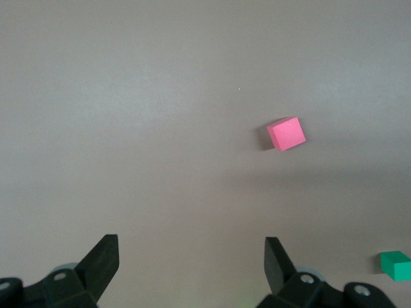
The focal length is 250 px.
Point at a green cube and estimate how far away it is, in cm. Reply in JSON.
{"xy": [397, 266], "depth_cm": 61.3}
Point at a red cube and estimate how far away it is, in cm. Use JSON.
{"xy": [286, 133], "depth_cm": 55.7}
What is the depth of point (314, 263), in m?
0.67
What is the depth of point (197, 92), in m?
0.61
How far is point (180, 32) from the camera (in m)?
0.58
